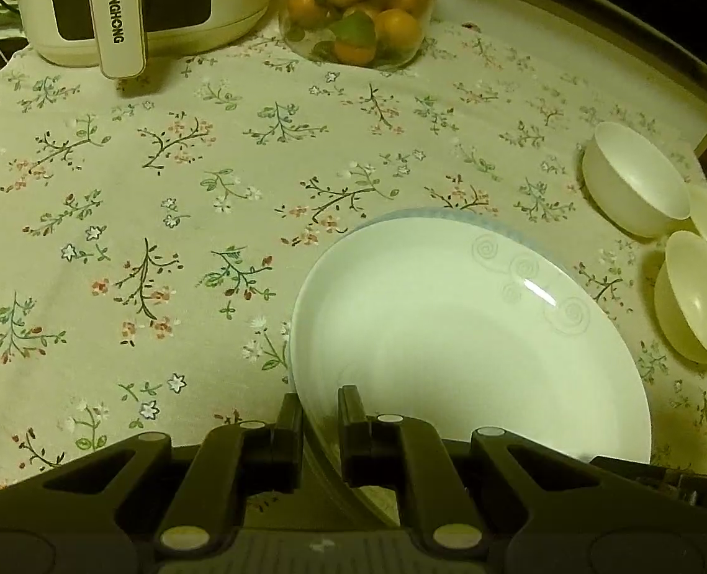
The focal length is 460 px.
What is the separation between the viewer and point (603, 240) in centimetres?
32.8

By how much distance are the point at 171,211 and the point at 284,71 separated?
6.43 inches

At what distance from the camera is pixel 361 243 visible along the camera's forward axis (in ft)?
0.674

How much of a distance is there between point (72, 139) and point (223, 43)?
16.1 cm

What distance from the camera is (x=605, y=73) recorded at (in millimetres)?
489

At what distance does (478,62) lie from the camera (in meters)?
0.435

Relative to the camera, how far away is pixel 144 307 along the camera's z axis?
0.719 feet

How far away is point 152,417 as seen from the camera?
19.2 cm

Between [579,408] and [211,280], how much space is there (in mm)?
200

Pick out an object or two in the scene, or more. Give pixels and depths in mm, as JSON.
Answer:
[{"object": "table", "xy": [76, 221], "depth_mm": 234}, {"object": "plate", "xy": [467, 333], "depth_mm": 216}]

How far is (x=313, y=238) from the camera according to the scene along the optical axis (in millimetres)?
264

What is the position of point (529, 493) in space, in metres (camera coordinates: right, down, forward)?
(0.030, 0.034, 0.068)

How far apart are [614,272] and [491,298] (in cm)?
16.0

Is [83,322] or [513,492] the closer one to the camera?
[513,492]

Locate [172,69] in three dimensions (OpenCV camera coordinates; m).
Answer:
(-0.142, -0.175, 0.318)

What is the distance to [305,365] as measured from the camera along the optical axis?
167mm

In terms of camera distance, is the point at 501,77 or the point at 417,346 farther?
the point at 501,77

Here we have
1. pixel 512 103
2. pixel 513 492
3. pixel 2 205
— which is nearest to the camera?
pixel 513 492
